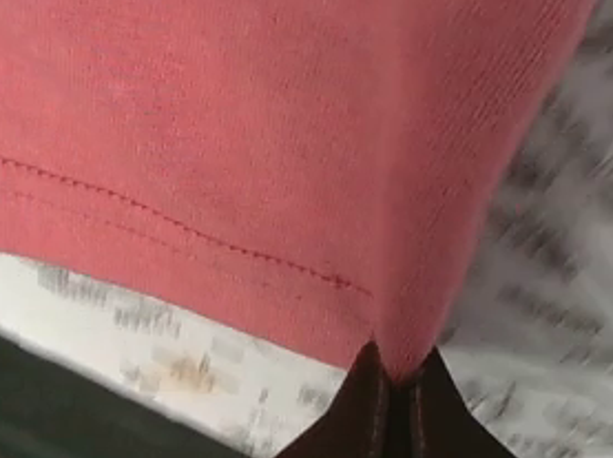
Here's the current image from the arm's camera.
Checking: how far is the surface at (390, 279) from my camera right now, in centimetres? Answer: I'd say 12.4 cm.
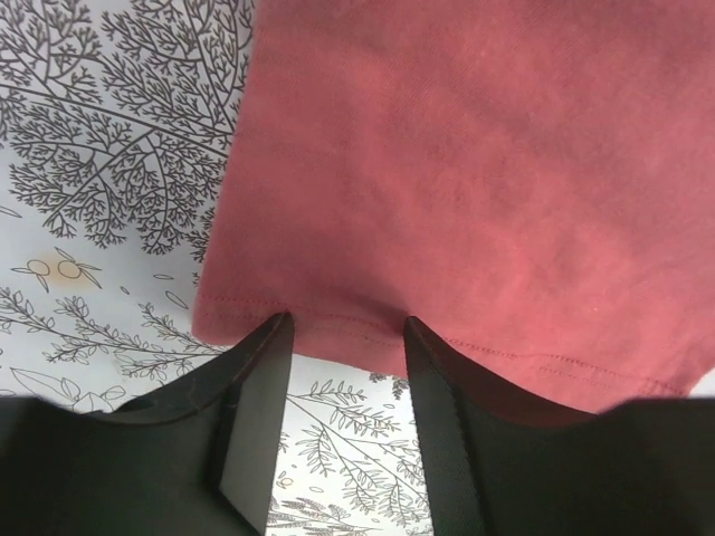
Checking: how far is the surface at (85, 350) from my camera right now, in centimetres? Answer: I'd say 15.5 cm.
